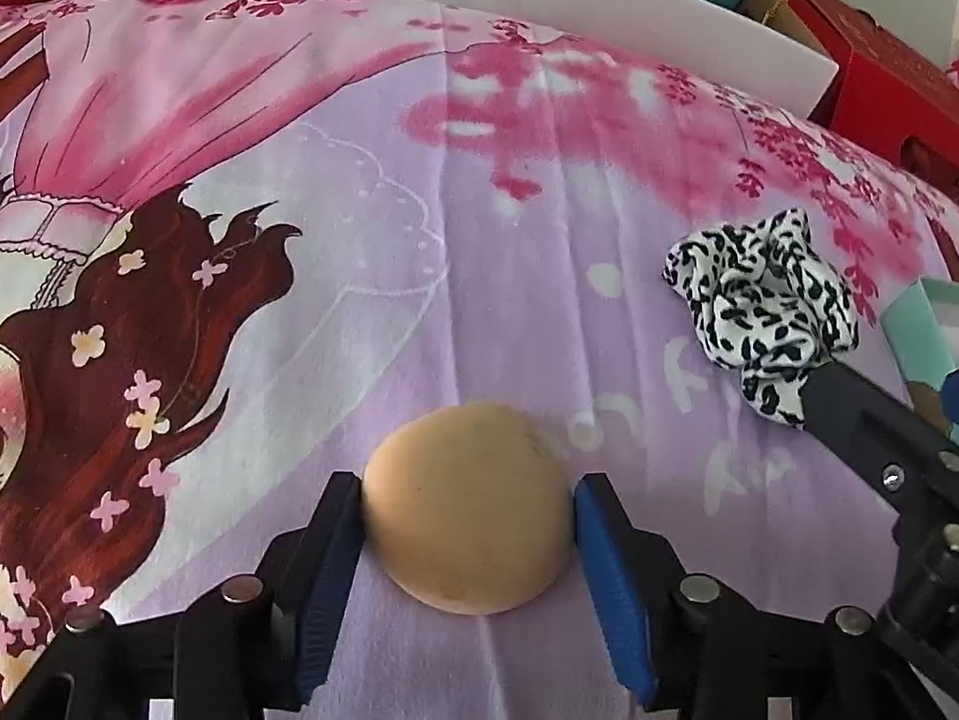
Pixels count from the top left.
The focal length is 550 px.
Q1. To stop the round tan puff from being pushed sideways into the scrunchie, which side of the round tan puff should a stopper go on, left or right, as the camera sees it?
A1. right

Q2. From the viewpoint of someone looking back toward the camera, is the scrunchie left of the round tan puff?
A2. yes

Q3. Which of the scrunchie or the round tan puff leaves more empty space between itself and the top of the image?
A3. the round tan puff

